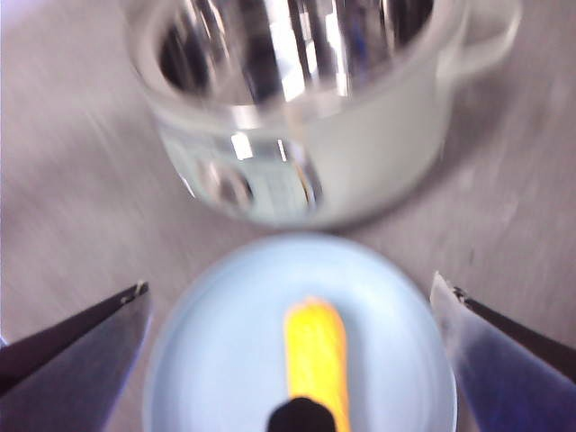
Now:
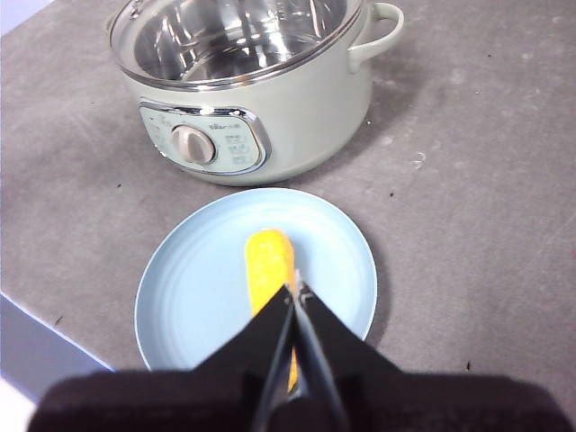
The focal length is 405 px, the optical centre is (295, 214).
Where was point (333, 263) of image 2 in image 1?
[394, 348]
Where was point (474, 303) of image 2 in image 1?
out of view
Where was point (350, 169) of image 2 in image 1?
[417, 213]
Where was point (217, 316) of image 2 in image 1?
[244, 405]
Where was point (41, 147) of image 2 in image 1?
[53, 151]
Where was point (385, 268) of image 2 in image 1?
hidden
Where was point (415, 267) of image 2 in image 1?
hidden
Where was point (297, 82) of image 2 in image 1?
[367, 119]
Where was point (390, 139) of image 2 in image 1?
[469, 176]
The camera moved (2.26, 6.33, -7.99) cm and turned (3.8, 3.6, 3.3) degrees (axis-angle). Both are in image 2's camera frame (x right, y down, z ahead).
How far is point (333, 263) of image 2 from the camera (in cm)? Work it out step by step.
Same point in image 1: (394, 348)
Lens distortion: small
Without the rotation = (394, 348) rotated by (-3.8, -3.6, -3.3) degrees = (378, 371)
Shift in y = 371 - 263 = 108 px
Pixels from centre = 371 - 214 = 157 px
Depth = (focal length × move down - pixels from centre × move ahead) / shift = (405 × 6.33 - 157 × (-7.99)) / 108 = (2563.65 - (-1254.43)) / 108 = 3818.08 / 108 = 35.4 cm
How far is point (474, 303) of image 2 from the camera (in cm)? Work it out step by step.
Same point in image 1: out of view, so can't triangulate
Depth by eye ≈ 31.9 cm
